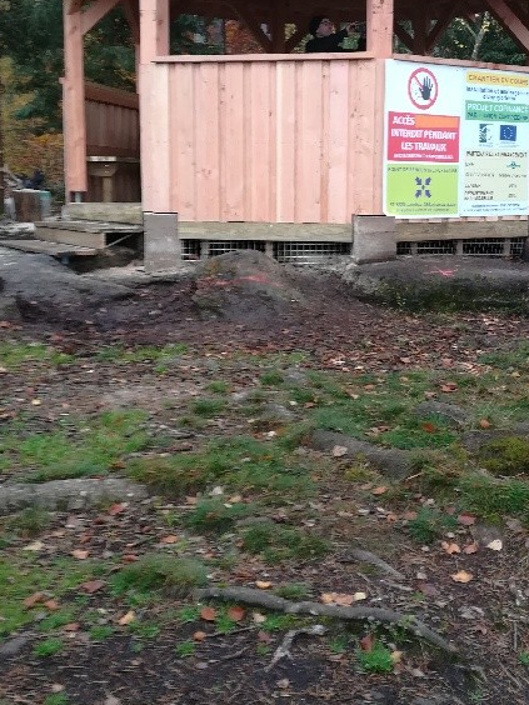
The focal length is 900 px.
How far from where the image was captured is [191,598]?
141 inches

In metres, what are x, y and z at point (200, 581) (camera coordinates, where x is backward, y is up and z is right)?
(-3.63, -0.90, -0.25)

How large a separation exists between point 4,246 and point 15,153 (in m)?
18.2

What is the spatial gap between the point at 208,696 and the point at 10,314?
5.40 metres

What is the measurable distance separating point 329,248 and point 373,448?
4.80 m

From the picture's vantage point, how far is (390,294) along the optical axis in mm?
8624

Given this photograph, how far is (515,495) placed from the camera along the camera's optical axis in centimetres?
424

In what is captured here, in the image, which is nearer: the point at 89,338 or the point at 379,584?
the point at 379,584

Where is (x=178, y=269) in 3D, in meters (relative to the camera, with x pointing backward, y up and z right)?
(-9.44, 0.87, -0.90)

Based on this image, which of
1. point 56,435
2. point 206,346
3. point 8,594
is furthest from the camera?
point 206,346

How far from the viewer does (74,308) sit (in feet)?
26.8

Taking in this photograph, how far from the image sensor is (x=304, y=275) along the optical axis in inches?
351

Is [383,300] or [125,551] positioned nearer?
[125,551]

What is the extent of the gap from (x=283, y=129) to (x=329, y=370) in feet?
11.2

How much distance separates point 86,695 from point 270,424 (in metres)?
2.51

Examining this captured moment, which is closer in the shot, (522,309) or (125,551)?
(125,551)

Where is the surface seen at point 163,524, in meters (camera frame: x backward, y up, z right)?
(-4.21, -0.78, -0.46)

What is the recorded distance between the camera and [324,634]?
338cm

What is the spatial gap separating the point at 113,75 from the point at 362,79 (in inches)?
393

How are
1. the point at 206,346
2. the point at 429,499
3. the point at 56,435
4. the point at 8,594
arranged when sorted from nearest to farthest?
the point at 8,594, the point at 429,499, the point at 56,435, the point at 206,346

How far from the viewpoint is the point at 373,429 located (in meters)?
5.29

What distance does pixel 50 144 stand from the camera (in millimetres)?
27353

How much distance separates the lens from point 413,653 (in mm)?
3321
